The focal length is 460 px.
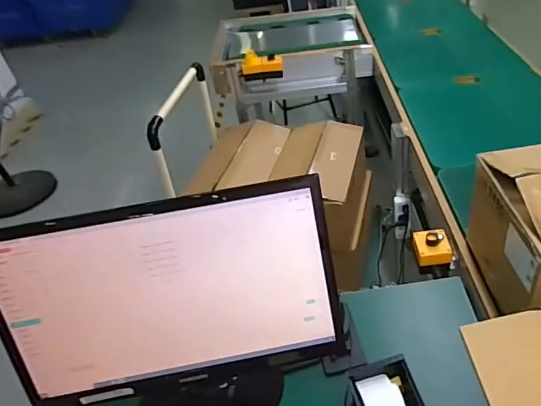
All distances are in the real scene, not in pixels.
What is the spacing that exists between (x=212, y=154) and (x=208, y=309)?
1.249 m

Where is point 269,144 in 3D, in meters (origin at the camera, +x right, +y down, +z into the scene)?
(0.003, -0.230, 1.849)

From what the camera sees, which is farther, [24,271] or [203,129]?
[203,129]

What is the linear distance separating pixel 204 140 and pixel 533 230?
1.446 metres

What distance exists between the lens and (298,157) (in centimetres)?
171.0

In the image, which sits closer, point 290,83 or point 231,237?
point 231,237

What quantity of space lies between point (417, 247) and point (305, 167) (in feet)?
2.293

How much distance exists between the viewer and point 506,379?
1.591 feet

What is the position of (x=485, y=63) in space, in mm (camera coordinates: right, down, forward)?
(867, -563, 1776)

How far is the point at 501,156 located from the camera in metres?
0.833

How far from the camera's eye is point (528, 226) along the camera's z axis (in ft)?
2.244

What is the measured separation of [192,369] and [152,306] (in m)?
0.128

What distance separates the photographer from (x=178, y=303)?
771 millimetres

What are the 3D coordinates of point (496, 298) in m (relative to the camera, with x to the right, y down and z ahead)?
(0.453, 0.192, 0.873)

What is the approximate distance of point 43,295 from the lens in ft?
2.448

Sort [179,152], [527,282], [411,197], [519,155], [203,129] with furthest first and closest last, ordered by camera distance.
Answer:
1. [203,129]
2. [179,152]
3. [411,197]
4. [519,155]
5. [527,282]

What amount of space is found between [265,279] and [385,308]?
358mm

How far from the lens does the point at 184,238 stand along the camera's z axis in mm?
720

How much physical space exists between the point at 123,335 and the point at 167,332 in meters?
0.067

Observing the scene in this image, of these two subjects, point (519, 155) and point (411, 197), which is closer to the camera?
point (519, 155)

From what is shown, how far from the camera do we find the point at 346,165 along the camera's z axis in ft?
5.489

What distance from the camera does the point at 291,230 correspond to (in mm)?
707

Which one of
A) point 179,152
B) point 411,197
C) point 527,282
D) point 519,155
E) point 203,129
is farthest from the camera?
point 203,129
